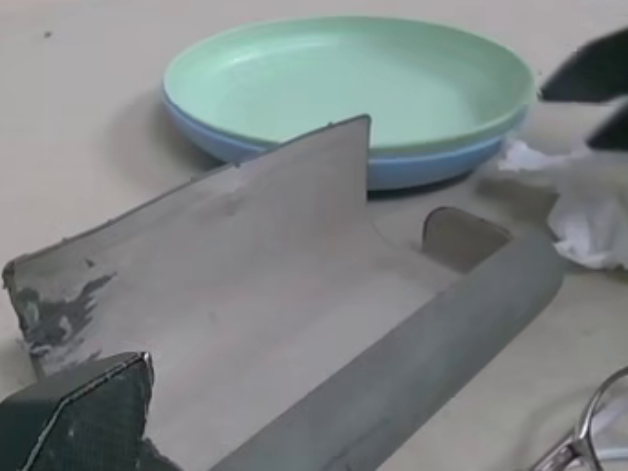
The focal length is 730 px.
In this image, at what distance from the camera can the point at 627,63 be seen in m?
0.323

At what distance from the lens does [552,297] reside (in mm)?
263

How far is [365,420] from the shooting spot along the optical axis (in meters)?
0.189

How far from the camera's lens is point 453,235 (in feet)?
0.924

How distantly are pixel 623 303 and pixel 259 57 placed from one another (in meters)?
0.283

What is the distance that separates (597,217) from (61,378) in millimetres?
248

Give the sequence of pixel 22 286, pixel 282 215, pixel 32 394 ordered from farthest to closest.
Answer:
pixel 282 215
pixel 22 286
pixel 32 394

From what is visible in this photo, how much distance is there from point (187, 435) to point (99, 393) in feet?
0.421

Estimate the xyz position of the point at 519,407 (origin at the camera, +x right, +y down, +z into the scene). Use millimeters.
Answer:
(64, 54, 218)

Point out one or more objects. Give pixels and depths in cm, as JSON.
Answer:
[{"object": "light blue plate", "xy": [376, 164], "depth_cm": 31.6}]

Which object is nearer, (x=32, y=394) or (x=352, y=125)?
(x=32, y=394)

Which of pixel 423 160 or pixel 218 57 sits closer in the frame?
pixel 423 160

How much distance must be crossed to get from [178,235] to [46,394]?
0.160 m

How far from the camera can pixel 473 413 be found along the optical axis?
0.711 ft

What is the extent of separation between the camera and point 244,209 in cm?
25.7

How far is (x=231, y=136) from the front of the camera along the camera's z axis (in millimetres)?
343

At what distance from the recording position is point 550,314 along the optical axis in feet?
0.858

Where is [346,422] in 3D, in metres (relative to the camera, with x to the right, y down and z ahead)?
(0.009, 0.049, 0.186)
